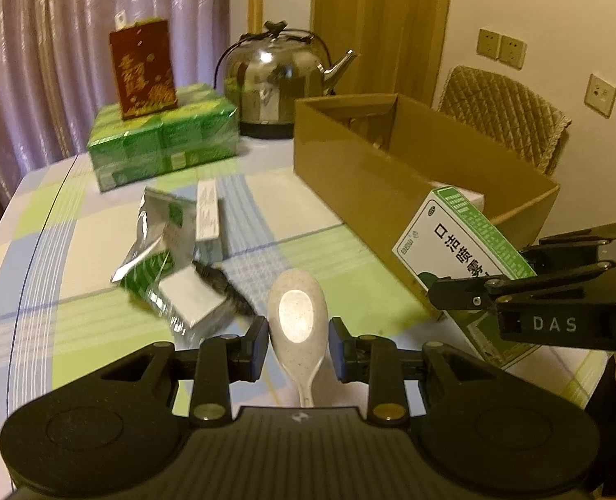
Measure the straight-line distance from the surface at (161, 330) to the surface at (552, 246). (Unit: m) 0.344 meters
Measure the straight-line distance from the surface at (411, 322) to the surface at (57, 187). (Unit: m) 0.657 meters
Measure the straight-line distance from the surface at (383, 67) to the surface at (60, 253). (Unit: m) 0.916 meters
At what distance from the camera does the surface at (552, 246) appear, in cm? 16.0 centimeters
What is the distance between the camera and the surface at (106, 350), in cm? 25.1 centimeters
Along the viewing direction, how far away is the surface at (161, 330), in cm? 27.8 centimeters
